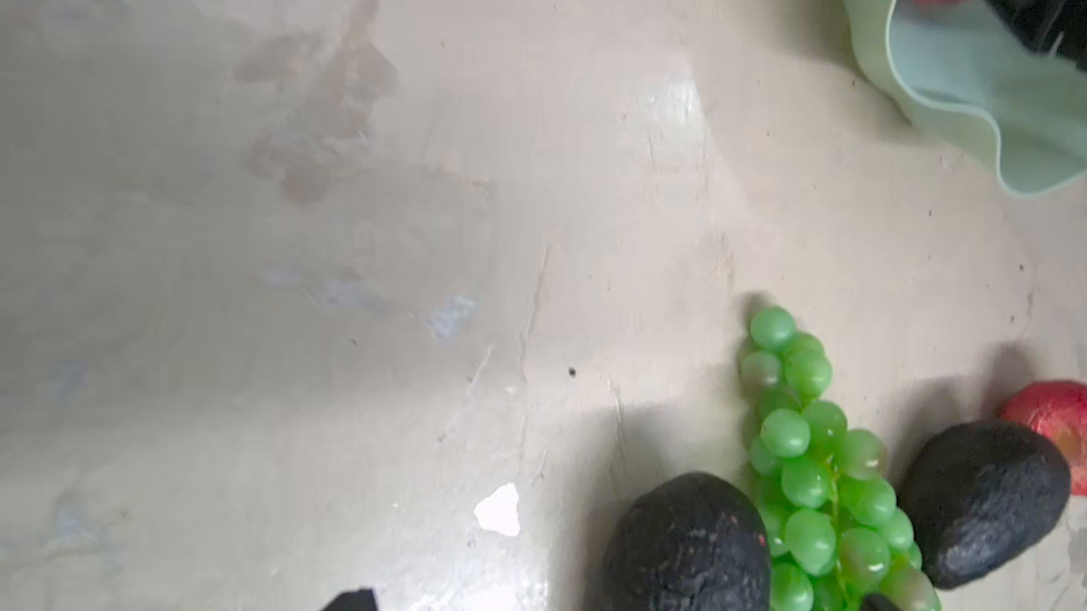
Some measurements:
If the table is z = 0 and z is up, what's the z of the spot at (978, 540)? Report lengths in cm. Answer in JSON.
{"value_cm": 4}
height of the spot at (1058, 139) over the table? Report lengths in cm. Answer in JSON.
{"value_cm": 4}
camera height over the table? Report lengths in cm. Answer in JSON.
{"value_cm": 21}
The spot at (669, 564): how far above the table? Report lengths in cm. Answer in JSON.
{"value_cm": 5}
